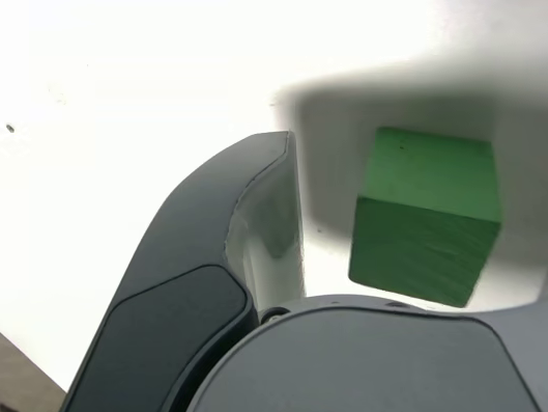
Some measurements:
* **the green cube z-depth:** 110 mm
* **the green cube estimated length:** 53 mm
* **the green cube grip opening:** 38 mm
